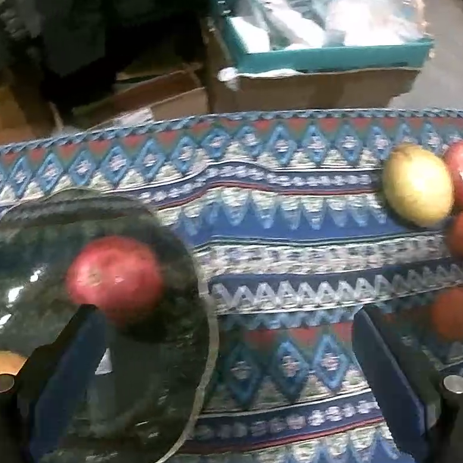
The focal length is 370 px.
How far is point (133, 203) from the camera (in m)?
0.274
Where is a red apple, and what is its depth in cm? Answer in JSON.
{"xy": [115, 279], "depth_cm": 23.5}
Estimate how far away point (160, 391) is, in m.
0.247
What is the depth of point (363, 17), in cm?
52.2
